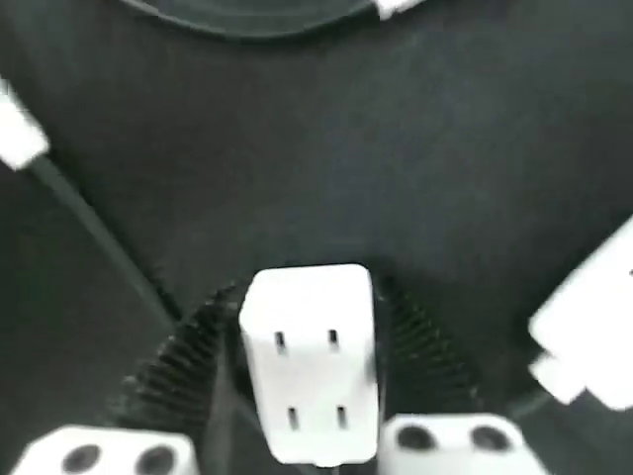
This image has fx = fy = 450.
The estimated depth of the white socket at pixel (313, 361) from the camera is 4.2in.
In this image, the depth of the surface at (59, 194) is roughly 4.5in.
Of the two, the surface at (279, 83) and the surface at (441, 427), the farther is the surface at (279, 83).
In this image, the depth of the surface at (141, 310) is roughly 5.0in.
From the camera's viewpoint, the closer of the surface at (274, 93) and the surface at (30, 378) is the surface at (274, 93).
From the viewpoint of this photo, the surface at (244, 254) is 4.8in away.
